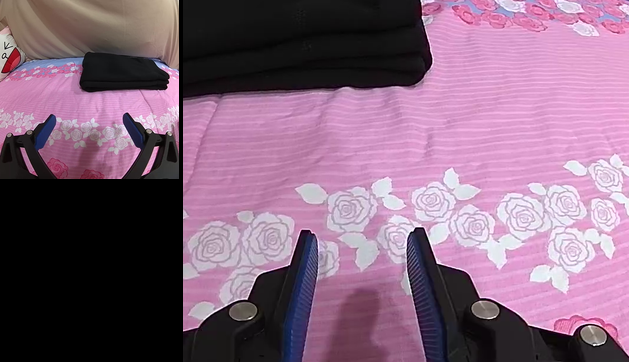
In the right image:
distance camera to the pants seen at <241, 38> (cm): 20.8
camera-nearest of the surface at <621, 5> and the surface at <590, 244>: surface at <590, 244>
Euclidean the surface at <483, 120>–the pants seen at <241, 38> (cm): 16.5
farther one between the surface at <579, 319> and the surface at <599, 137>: surface at <599, 137>
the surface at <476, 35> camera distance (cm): 30.2
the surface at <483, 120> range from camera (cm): 22.5
